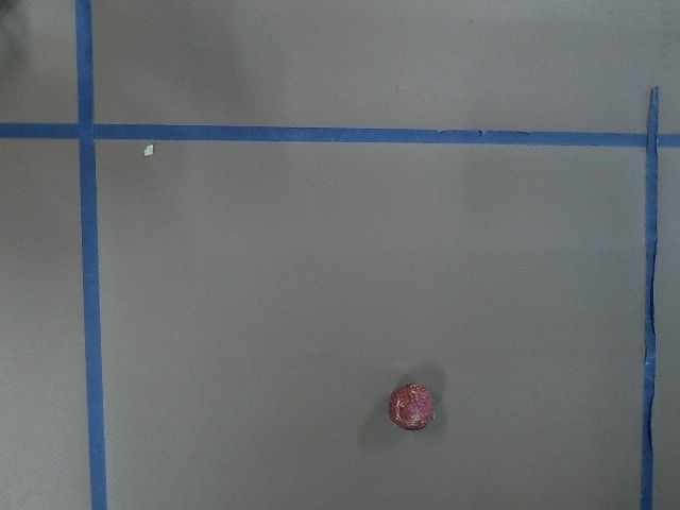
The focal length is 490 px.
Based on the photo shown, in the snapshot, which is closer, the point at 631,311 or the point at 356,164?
the point at 356,164

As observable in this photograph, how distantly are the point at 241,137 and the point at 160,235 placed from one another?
0.274 feet

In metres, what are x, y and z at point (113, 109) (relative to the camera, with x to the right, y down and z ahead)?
(-0.146, -0.095, 0.317)

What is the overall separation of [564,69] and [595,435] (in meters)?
0.272

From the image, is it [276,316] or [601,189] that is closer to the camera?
[276,316]

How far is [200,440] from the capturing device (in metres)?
0.333

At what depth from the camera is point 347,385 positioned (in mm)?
345

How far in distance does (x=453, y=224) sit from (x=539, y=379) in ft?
0.433

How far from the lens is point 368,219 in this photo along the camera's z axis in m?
0.342

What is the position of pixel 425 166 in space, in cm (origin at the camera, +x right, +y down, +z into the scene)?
(5.9, -6.4, 34.6)

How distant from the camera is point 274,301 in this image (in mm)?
336

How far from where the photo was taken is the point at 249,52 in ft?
1.071

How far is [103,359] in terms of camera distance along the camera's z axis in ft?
1.058

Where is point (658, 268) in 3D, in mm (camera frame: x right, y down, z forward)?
(240, 8, 373)

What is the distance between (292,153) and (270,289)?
0.305 ft

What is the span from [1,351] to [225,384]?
0.143 metres

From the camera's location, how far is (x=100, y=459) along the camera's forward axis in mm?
325

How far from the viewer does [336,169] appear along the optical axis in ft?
1.107

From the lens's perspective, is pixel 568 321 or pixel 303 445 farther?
pixel 568 321

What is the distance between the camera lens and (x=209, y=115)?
12.79 inches

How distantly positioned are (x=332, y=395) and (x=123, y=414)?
138mm
